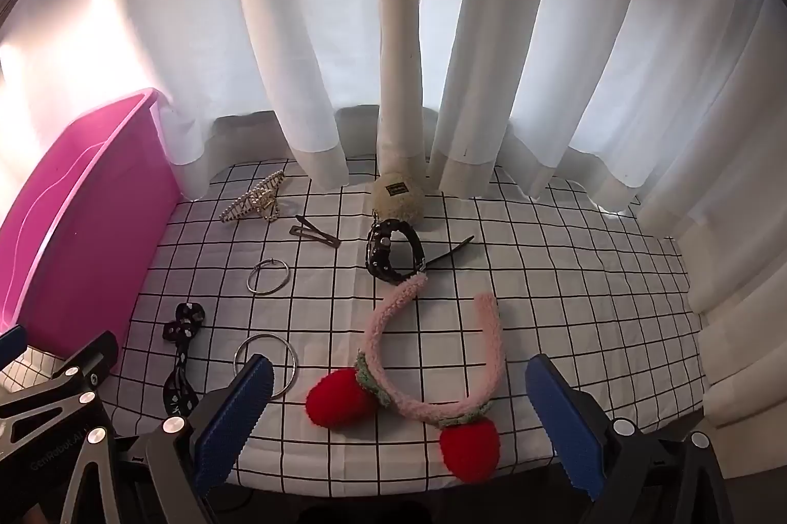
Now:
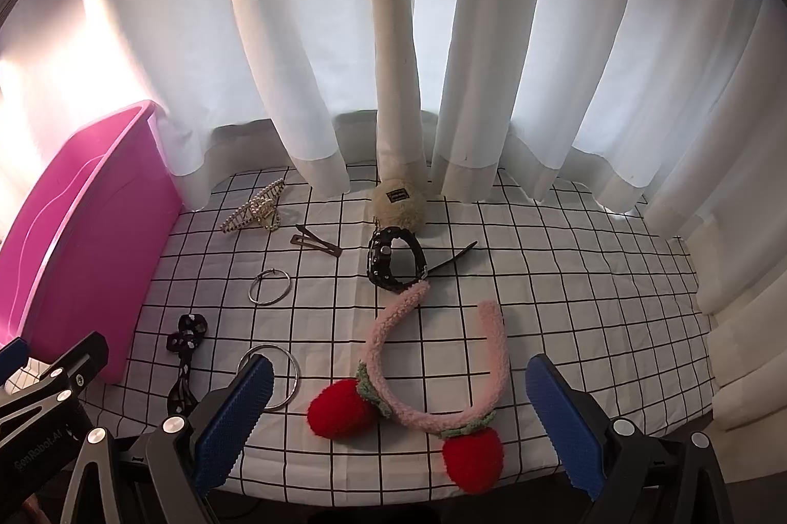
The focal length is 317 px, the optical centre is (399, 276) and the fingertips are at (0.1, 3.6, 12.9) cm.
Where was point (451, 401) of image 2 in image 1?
[448, 391]
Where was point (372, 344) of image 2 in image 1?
[371, 334]
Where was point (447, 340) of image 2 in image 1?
[444, 331]
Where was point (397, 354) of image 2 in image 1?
[395, 344]
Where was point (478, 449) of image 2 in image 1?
[475, 439]
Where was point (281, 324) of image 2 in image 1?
[279, 314]
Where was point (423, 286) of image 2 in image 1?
[421, 278]
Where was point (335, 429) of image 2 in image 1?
[333, 419]
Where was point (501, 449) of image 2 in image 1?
[498, 439]
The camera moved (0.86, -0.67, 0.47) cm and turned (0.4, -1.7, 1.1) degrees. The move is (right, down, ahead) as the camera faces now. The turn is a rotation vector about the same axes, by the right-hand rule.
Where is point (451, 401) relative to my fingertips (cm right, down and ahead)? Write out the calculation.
Same point in image 1: (448, 391)
Lens distortion: small
Without the rotation = (448, 391) rotated by (-0.4, 1.7, -1.1) degrees = (460, 393)
Shift in x = 460 - 451 = 9 px, too small to triangulate
Estimated depth ~ 29.9 cm
Right of the camera ~ 5.3 cm
Down from the camera ~ 12.6 cm
Offset = (right, down, depth) - fingertips = (5.3, 12.6, 29.9) - (0.1, 3.6, 12.9) = (5.2, 9.0, 17.0) cm
Between the fingers? no
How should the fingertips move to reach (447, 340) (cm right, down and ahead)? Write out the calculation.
Same point in image 1: (444, 331)
Lens distortion: small
Without the rotation = (444, 331) rotated by (-0.4, 1.7, -1.1) degrees = (455, 333)
Shift in x = 455 - 447 = 8 px, too small to triangulate
Estimated depth ~ 33.1 cm
Right of the camera = (x - centre x) * depth / focal length = (447 - 399) * 33.1 / 317 = 5.0 cm
Down from the camera = (y - centre y) * depth / focal length = (340 - 276) * 33.1 / 317 = 6.7 cm
Offset = (right, down, depth) - fingertips = (5.0, 6.7, 33.1) - (0.1, 3.6, 12.9) = (4.9, 3.1, 20.2) cm
Between the fingers? no
